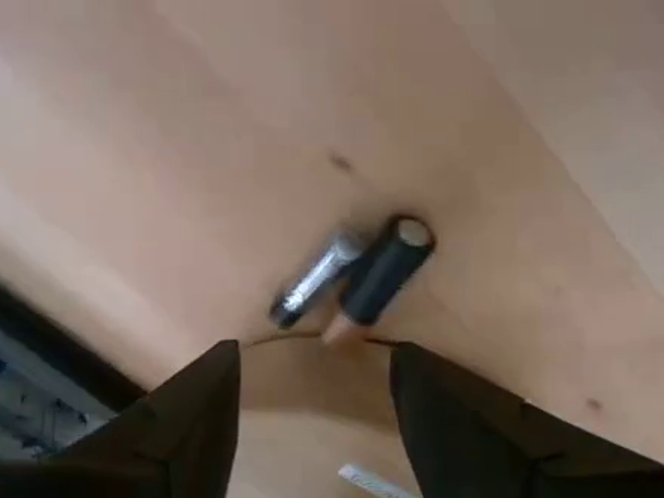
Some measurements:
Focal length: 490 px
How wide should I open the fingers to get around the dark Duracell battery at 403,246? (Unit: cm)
1.4 centimetres
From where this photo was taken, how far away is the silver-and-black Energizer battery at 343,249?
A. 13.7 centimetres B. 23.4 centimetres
A. 13.7 centimetres
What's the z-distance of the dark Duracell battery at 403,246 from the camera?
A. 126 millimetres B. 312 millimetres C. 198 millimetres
A. 126 millimetres
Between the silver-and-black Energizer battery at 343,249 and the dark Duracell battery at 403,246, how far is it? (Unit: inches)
0.7 inches
